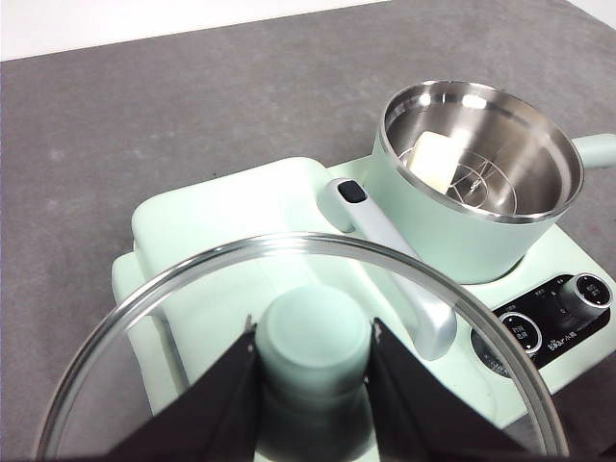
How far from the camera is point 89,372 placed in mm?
142

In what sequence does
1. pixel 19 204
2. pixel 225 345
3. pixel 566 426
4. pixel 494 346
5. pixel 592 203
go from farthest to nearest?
pixel 592 203
pixel 19 204
pixel 566 426
pixel 225 345
pixel 494 346

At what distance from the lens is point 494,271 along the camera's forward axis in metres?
0.350

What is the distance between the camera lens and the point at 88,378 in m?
0.141

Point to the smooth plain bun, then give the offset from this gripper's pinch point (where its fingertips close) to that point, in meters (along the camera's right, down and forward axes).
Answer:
(433, 162), offset (0.095, -0.082, 0.218)

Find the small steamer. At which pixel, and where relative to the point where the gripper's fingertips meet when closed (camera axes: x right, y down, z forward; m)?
(478, 177), offset (0.148, -0.076, 0.263)

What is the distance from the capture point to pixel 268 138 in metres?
0.520

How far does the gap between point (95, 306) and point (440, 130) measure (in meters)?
0.336

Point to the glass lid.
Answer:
(174,299)

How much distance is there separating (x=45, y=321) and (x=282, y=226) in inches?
8.16

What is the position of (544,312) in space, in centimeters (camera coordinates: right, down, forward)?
(18.1, 6.4, 34.7)

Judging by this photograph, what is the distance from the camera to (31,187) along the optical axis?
43.4cm

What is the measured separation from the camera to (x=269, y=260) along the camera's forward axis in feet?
1.016

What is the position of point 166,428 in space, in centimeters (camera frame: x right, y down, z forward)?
(-2.5, 3.3, 7.4)

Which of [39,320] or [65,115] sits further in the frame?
[65,115]

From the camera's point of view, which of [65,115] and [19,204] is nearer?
[19,204]

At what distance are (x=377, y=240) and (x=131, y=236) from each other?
247 millimetres

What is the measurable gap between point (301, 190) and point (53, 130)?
316mm

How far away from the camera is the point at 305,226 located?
1.093 feet

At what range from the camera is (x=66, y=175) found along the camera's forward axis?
449 mm

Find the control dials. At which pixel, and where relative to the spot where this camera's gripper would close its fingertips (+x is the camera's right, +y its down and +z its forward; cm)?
[582, 296], offset (20.9, 2.4, 21.0)
